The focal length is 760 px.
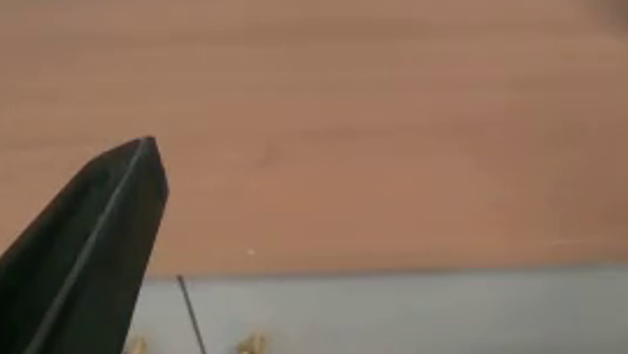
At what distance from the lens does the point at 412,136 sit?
19.30 inches

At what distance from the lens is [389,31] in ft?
1.971

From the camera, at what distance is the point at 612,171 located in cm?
44.3

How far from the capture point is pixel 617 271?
0.427m

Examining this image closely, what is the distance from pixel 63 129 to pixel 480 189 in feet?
0.941

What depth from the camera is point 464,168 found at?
0.460 meters

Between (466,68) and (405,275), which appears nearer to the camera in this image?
(405,275)

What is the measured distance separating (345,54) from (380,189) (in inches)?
6.40

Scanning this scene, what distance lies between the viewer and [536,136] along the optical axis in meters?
0.477

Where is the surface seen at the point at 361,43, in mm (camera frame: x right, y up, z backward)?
(38, 105, -591)

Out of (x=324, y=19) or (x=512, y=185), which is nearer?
(x=512, y=185)

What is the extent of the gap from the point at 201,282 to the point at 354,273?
3.51 inches

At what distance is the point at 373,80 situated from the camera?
0.547m

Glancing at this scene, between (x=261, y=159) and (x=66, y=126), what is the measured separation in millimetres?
147

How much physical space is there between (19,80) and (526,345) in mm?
418

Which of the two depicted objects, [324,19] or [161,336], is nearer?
[161,336]

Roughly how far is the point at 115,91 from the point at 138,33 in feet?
0.291

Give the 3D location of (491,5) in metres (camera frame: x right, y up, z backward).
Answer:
(0.148, 0.143, -0.622)

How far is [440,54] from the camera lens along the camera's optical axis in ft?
1.864

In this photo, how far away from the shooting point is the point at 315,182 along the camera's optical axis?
18.26 inches

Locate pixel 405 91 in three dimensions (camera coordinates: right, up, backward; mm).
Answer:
(65, 60, -533)
